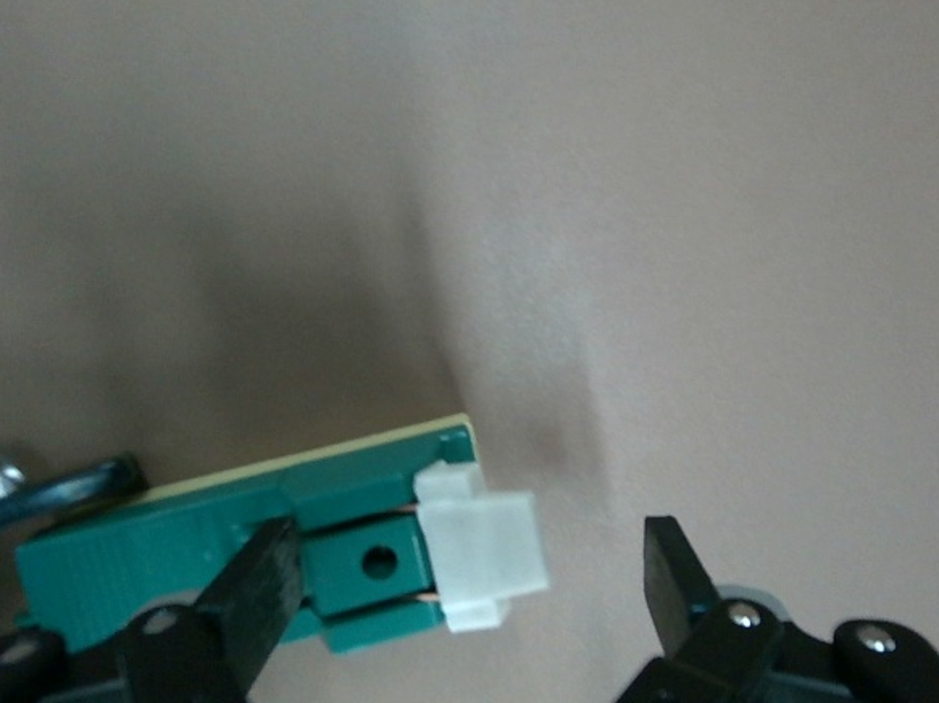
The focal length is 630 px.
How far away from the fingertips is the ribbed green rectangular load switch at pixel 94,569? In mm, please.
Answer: 98 mm
